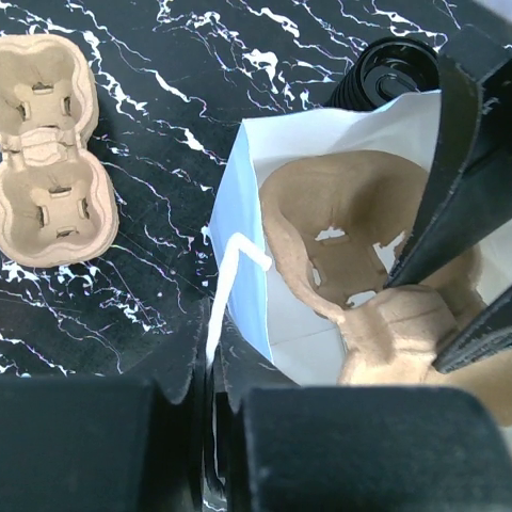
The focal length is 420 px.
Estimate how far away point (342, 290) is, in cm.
23.6
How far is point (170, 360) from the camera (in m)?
0.093
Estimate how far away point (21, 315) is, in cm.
42.7
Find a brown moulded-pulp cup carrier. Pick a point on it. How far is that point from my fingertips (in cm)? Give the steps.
Where the fingertips would meet: pixel (212, 313), depth ≈ 14.9 cm
Brown moulded-pulp cup carrier: pixel (32, 84), depth ≈ 41.6 cm
Forward = object depth - fingertip depth = 41.6 - 14.9 = 26.7 cm
Right of the fingertips ≈ -18.5 cm
Down from the fingertips ≈ -19.6 cm
Straight-line distance = sqrt(forward^2 + right^2 + down^2) = sqrt(26.7^2 + (-18.5)^2 + (-19.6)^2) = 37.9 cm
